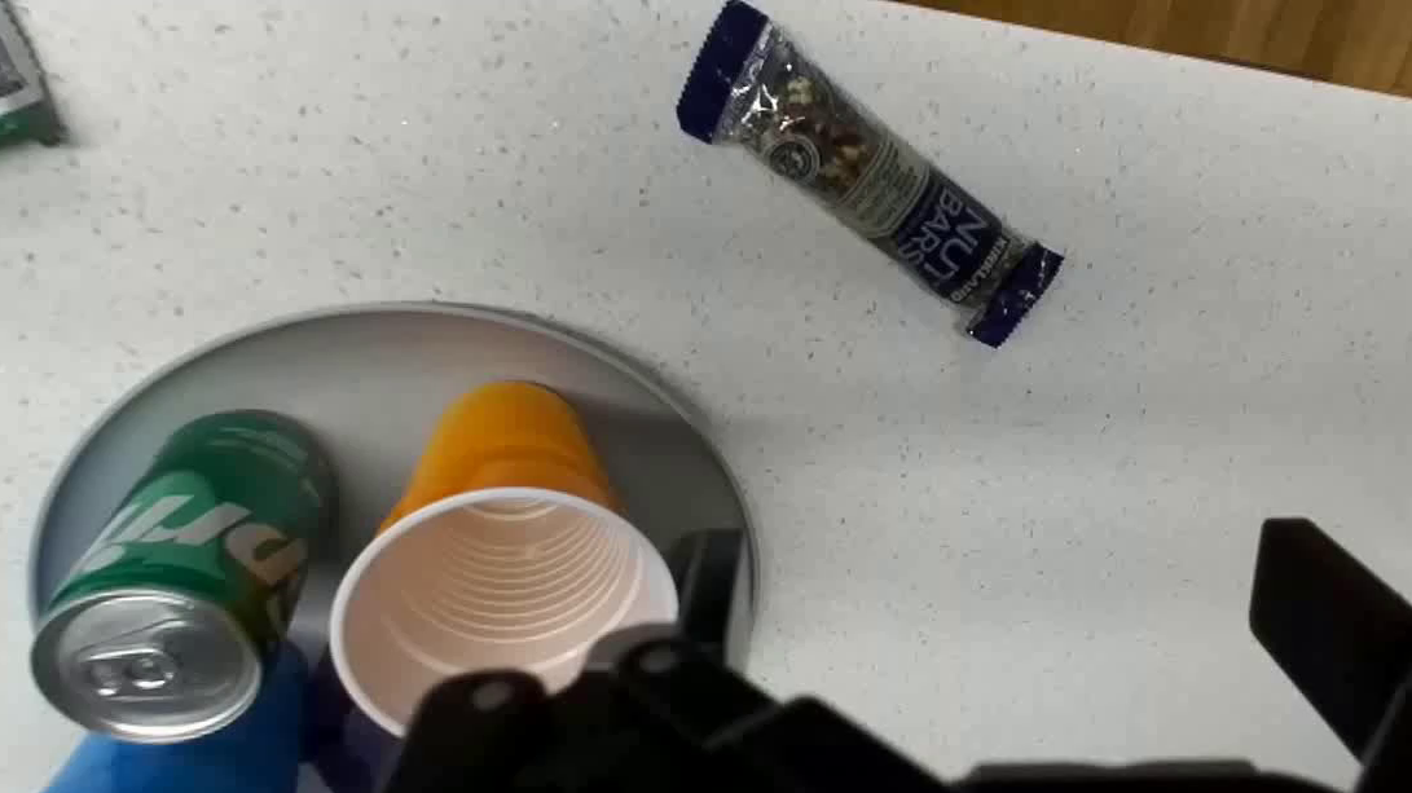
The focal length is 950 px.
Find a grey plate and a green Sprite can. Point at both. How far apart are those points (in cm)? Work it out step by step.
Grey plate: pixel (364, 366), depth ≈ 34.3 cm
Green Sprite can: pixel (162, 629), depth ≈ 26.1 cm
Difference in the image plane ≈ 8.3 cm
Depth difference = 34.3 - 26.1 = 8.2 cm
Distance = sqrt(difference in the image plane^2 + depth difference^2) = sqrt(8.3^2 + 8.2^2) = 11.7 cm
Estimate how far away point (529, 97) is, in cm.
31.4
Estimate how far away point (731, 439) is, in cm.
39.7
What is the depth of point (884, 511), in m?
0.435
